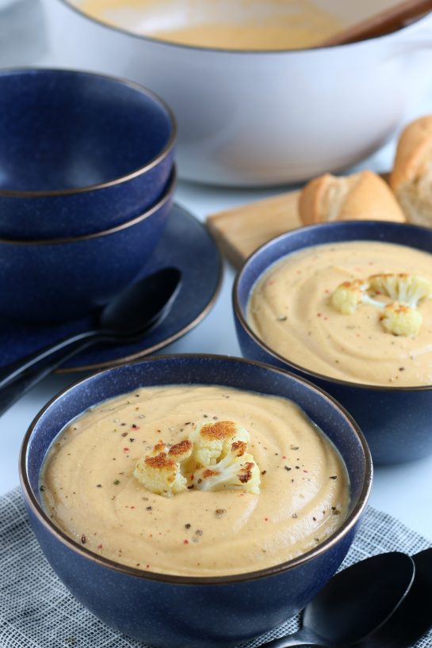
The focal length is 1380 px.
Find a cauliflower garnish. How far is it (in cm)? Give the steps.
Position in the image: (201, 462)
Edge pixels: (133, 473), (252, 455)
Size in the image = √((252 − 133)² + (473 − 455)²) = 120 px
Real size ≈ 5.6 cm
Depth = focal length × real size ÷ size in the image = 1380 × 5.6 ÷ 120 = 64.4 cm
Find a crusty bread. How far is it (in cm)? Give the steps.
Position in the image: (348, 200)
Edge pixels: (299, 200), (395, 200)
Size in the image = 395 − 299 = 96 px
Real size ≈ 6.6 cm
Depth = focal length × real size ÷ size in the image = 1380 × 6.6 ÷ 96 = 94.9 cm
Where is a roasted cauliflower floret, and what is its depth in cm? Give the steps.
Position in the image: (231, 472)
Edge pixels: (193, 482), (257, 466)
Size in the image = √((257 − 193)² + (482 − 466)²) = 66 px
Real size ≈ 3.0 cm
Depth = focal length × real size ÷ size in the image = 1380 × 3.0 ÷ 66 = 62.7 cm
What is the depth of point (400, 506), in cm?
75.0
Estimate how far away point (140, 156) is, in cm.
95.3
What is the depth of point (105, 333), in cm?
83.8
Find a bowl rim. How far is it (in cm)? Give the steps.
Position in the image: (197, 579)
Edge pixels: (21, 484), (368, 489)
Size in the image = √((368 − 21)² + (489 − 484)²) = 347 px
Real size ≈ 15.1 cm
Depth = focal length × real size ÷ size in the image = 1380 × 15.1 ÷ 347 = 60.1 cm
